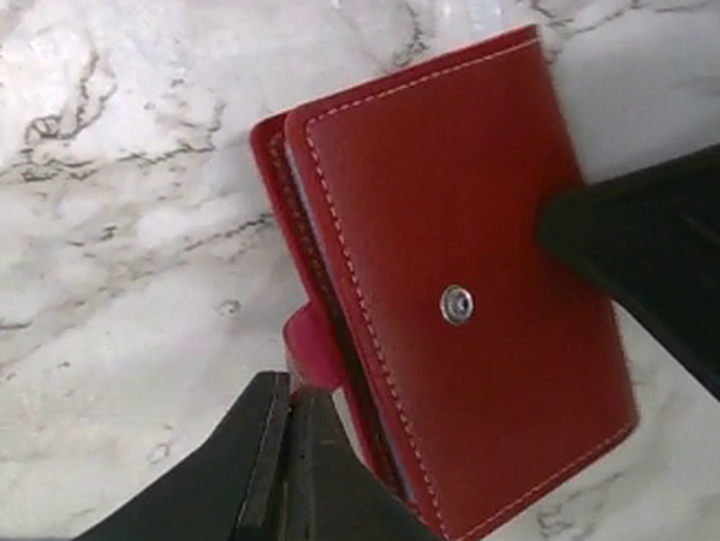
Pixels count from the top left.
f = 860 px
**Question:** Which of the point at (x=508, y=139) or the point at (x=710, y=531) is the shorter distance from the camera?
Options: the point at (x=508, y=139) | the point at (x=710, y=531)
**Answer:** the point at (x=508, y=139)

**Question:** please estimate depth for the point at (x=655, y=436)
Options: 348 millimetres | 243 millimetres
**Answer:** 243 millimetres

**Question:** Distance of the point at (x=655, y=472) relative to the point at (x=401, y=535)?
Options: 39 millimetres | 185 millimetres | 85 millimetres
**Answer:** 185 millimetres

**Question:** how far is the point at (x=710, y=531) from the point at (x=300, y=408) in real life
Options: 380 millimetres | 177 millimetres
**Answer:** 177 millimetres

